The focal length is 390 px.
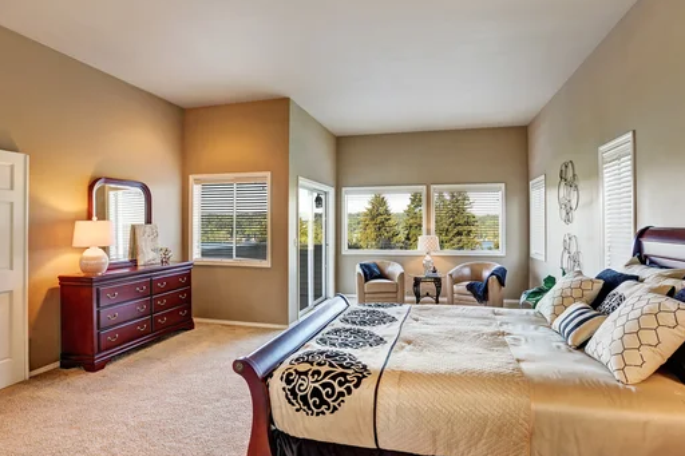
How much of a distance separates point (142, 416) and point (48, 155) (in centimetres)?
259

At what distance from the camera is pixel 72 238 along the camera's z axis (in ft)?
12.7

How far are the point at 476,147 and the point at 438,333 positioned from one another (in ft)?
16.5

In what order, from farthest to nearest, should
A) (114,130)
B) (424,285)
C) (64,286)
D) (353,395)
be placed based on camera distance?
1. (424,285)
2. (114,130)
3. (64,286)
4. (353,395)

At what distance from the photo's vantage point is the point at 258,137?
17.0 ft

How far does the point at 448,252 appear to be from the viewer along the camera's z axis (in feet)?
21.9

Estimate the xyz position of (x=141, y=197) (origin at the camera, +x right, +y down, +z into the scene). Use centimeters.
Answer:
(-246, -38, 474)

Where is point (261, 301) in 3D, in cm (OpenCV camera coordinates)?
(-108, 98, 518)

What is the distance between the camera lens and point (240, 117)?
525 cm

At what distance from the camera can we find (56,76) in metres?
3.72

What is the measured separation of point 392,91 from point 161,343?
4.05m

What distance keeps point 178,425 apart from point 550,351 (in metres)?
2.35

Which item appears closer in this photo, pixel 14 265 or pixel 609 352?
pixel 609 352

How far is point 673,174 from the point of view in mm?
2519

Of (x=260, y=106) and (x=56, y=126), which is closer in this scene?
(x=56, y=126)

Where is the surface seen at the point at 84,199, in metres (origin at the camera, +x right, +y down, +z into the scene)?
(-2.67, -0.29, 4.02)

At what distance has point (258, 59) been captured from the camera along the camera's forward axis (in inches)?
153

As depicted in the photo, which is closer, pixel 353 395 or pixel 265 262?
pixel 353 395

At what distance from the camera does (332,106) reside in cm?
540

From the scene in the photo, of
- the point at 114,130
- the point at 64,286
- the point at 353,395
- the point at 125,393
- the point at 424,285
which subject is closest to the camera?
the point at 353,395

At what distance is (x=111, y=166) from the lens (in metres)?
4.34

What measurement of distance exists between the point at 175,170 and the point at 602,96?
5.04 meters

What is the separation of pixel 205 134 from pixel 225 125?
346 mm
